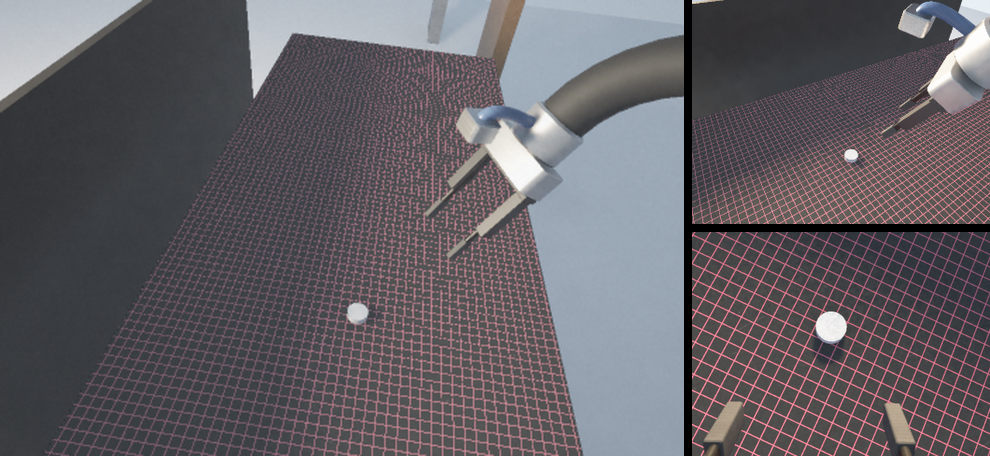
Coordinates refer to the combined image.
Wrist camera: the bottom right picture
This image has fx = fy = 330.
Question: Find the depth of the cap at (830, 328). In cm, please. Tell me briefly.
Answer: 34.4 cm or so.

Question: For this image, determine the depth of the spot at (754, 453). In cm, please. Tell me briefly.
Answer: The spot at (754, 453) sits about 32.1 cm away.

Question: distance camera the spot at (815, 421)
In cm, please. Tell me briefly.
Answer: Looks like 33.4 cm.

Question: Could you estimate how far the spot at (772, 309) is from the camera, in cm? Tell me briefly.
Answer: Maybe 35.3 cm.

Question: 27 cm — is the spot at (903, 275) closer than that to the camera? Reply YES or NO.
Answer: NO

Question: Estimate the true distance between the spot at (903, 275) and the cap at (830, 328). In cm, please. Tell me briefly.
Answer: Around 10.8 cm, point to point.

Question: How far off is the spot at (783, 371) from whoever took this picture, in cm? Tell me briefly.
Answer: Estimated at 34.1 cm.

